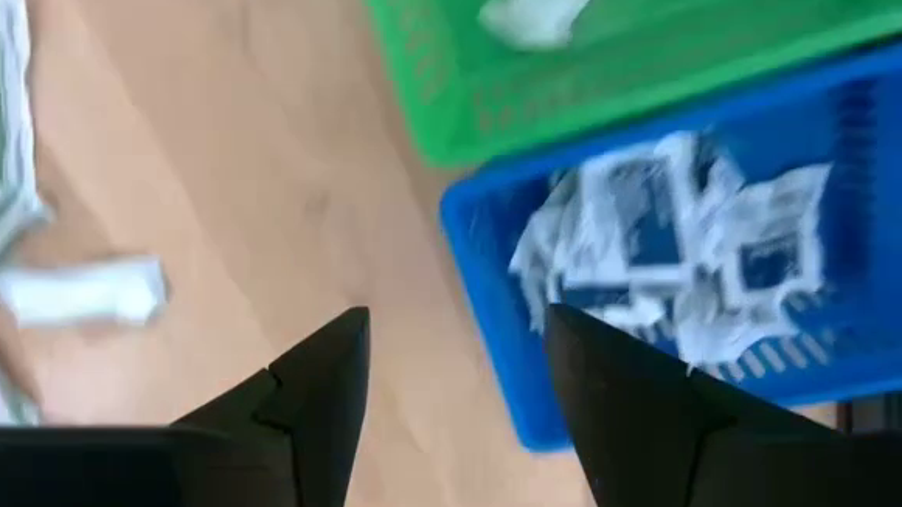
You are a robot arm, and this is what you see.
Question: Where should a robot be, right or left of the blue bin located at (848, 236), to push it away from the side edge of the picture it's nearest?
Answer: right

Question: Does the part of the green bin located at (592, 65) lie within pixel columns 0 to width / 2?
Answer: no

